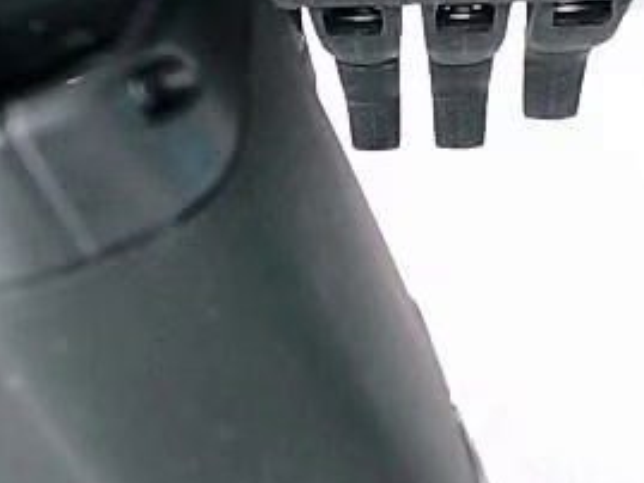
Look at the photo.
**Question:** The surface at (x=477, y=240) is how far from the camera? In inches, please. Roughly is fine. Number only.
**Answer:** 26

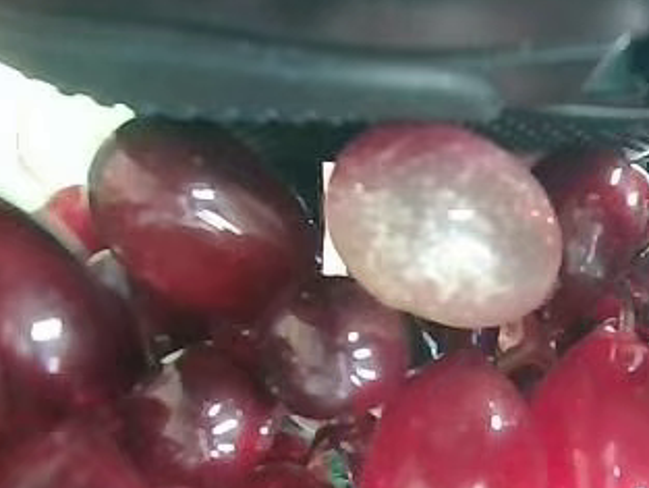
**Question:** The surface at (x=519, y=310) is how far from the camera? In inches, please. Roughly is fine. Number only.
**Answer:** 3

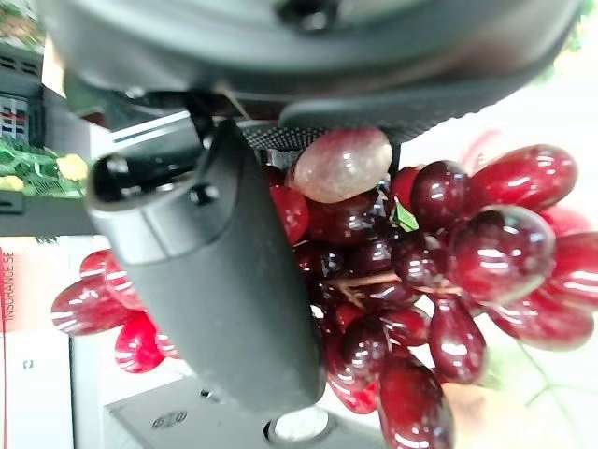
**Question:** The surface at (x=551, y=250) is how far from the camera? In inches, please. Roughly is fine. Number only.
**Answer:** 3

